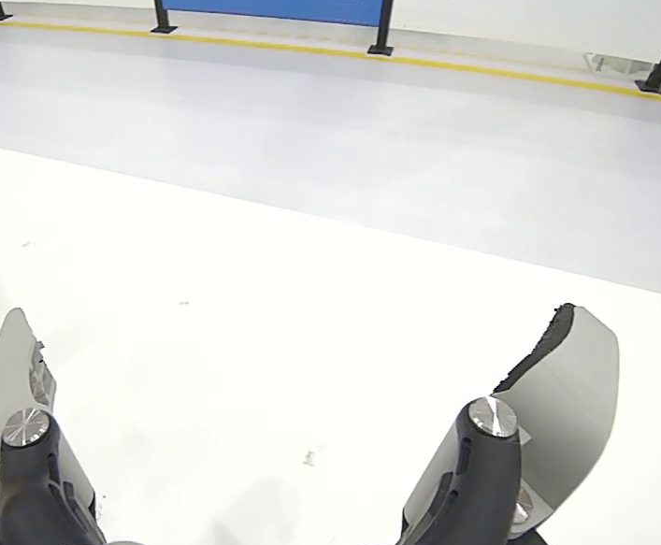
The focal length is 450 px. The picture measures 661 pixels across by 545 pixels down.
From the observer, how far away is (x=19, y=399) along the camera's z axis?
0.292 feet

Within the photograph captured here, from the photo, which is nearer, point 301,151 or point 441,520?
point 441,520

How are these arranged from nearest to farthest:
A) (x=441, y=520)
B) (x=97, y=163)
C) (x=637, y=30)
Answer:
(x=441, y=520) < (x=97, y=163) < (x=637, y=30)

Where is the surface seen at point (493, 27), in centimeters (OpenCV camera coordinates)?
(81.4, -125.6, 238.5)

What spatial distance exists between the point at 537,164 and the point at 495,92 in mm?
640

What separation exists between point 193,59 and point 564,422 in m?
2.668

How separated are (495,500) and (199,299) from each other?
323 millimetres

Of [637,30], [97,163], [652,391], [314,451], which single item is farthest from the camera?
[637,30]

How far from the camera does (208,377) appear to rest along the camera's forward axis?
31.4 cm

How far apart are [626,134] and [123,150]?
211.6 cm

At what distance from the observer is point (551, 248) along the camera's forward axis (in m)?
1.462

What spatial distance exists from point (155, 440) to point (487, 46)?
2.691 m

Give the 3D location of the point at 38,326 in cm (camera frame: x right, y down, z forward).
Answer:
(-23.7, 4.4, 33.2)

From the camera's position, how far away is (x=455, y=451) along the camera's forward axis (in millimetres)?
85

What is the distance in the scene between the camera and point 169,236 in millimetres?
418

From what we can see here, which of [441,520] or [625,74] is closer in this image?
[441,520]

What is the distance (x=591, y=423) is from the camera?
0.087 meters

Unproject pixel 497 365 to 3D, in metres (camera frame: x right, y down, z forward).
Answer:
(0.117, 0.069, 0.338)

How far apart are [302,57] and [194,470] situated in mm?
2496

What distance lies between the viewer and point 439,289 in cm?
38.9

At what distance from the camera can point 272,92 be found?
2.091 m

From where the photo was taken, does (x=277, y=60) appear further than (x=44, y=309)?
Yes

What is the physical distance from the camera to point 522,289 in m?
0.394
